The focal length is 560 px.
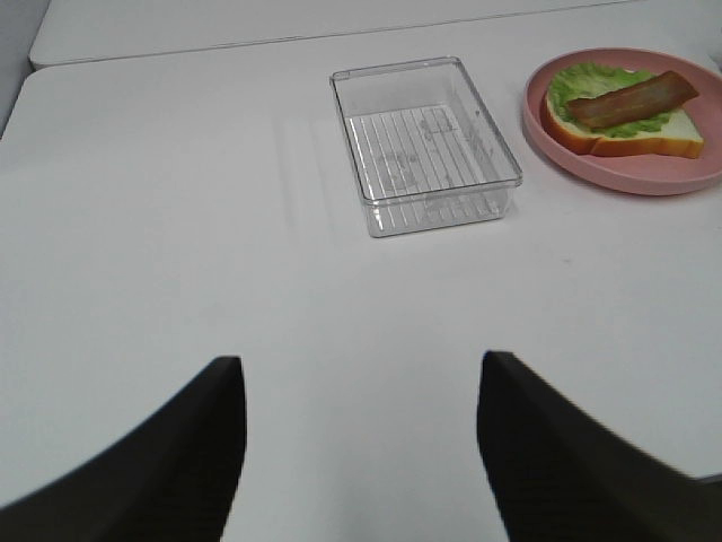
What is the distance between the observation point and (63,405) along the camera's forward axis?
15.06 inches

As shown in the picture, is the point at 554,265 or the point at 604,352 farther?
the point at 554,265

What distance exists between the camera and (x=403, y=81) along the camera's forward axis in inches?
22.55

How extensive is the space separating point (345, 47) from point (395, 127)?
16.5cm

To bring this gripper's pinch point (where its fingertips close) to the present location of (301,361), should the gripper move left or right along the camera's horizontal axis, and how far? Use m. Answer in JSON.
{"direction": "left", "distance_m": 0.041}

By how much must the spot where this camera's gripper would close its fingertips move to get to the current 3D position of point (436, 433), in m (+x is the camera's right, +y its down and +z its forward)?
(0.050, 0.090, 0.243)

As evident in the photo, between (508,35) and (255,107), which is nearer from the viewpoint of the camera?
(255,107)

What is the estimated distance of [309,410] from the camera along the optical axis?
376 millimetres

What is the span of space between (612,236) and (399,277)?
184mm

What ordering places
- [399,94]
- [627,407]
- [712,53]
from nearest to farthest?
[627,407]
[399,94]
[712,53]

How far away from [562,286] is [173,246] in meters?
0.32

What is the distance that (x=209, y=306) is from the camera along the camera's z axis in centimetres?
43.4

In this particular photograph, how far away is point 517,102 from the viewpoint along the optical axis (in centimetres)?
59.8

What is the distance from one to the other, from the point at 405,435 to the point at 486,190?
0.20 m

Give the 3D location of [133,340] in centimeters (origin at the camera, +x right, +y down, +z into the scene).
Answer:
(-16.7, 7.0, 41.5)

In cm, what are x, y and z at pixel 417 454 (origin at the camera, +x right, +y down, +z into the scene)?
(3.7, 13.2, 35.5)

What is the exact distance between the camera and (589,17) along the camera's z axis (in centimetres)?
70.9

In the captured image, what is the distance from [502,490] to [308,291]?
34.2cm

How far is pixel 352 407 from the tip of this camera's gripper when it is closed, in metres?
0.27

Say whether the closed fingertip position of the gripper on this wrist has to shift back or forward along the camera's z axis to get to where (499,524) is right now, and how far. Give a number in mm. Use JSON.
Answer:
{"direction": "forward", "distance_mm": 206}

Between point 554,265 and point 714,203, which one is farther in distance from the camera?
point 714,203

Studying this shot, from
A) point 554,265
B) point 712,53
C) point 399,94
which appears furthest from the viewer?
point 712,53

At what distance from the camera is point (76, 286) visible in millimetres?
450

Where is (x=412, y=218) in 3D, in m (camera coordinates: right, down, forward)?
(0.045, -0.023, 0.469)

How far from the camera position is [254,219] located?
1.619 ft

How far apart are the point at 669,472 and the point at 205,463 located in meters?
0.07

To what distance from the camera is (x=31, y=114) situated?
1.968 ft
